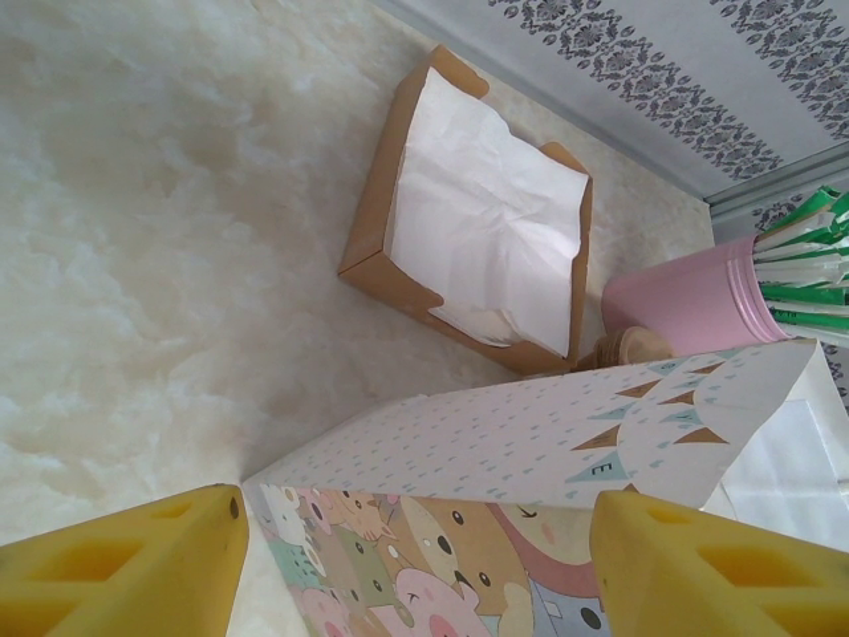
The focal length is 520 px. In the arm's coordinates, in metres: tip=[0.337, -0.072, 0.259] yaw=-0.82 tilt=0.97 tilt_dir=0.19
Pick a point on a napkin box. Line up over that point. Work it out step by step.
Napkin box: at (471, 219)
Spot straight below the gripper: (137, 499)
Offset right in the image ≈ 0.200 m
Offset up in the image ≈ 0.214 m
Image right, in the arm's axes = (cos(yaw), sin(yaw)) = (cos(-0.82), sin(-0.82)) = (0.682, -0.731)
Image up, in the arm's axes = (-sin(yaw), cos(yaw)) = (0.731, 0.682)
Move = offset right · image right + offset up · image up = 0.200 · (0.682, -0.731) + 0.214 · (0.731, 0.682) = (0.293, 0.000) m
Target = tip + move = (0.337, -0.072) + (0.293, 0.000) = (0.630, -0.072) m
Length of the move = √(0.293² + 0.000²) = 0.293 m
Already lined up (within 0.02 m)? 0.293 ≥ 0.02, so no
